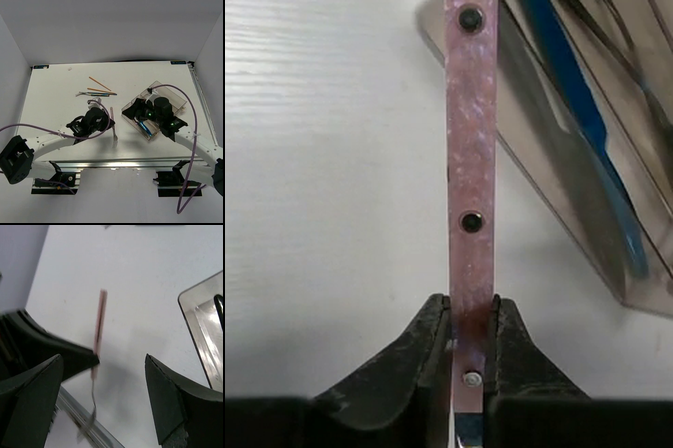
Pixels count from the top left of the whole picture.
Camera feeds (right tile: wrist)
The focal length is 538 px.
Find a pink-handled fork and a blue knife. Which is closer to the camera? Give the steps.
Pink-handled fork: pixel (472, 148), depth ≈ 12.5 cm
Blue knife: pixel (579, 94), depth ≈ 31.2 cm
Depths: 12.5 < 31.2
Closer to the camera: pink-handled fork
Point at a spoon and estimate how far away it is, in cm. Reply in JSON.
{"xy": [657, 106], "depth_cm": 36.3}
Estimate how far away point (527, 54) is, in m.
0.29
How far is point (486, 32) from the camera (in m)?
0.12
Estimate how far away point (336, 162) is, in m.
0.23
